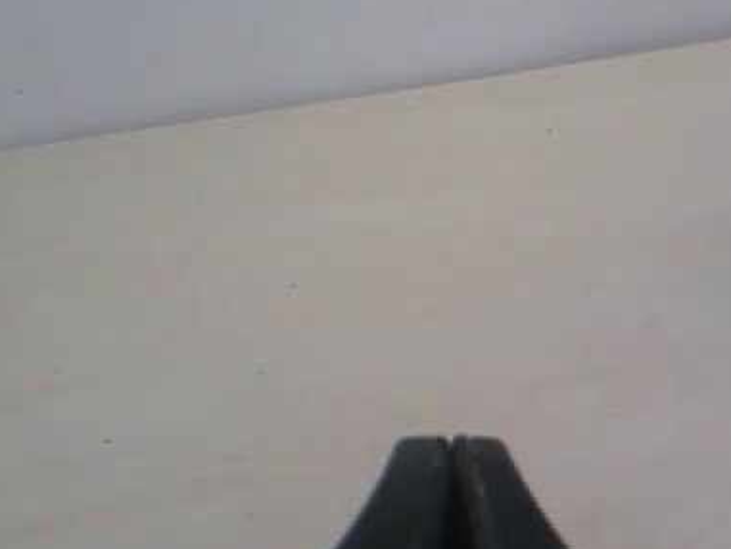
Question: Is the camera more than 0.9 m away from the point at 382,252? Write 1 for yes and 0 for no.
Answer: 0

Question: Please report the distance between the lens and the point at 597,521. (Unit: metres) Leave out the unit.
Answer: 0.368

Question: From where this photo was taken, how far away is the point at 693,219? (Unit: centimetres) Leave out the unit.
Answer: 50.7

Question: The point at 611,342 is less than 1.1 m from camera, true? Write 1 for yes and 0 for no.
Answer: 1

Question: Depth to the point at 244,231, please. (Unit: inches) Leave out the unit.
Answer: 20.8

